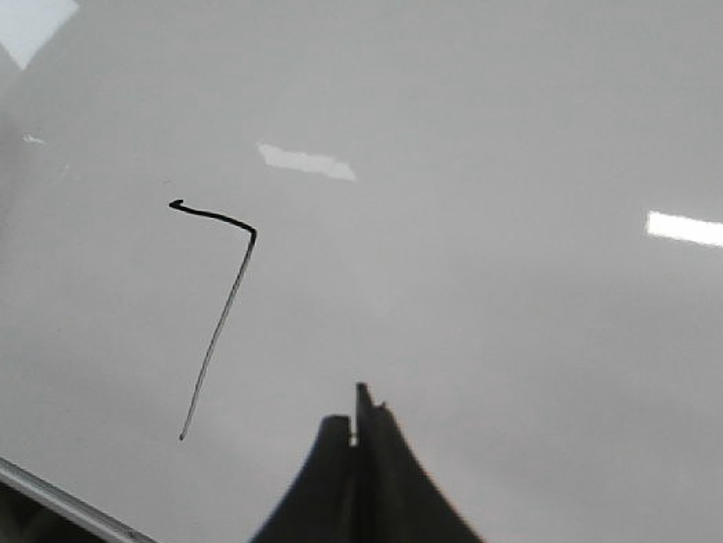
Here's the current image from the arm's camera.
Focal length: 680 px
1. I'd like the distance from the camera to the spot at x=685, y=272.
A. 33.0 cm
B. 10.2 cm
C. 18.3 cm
A
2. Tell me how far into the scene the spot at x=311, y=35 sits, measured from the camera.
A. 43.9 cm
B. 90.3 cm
A
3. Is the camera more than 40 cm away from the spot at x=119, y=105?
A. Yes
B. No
A
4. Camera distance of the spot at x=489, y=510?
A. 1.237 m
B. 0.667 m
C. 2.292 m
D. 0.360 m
D
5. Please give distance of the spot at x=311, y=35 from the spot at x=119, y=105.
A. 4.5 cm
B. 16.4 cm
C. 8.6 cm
B
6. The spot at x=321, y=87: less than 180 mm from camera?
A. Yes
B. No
B
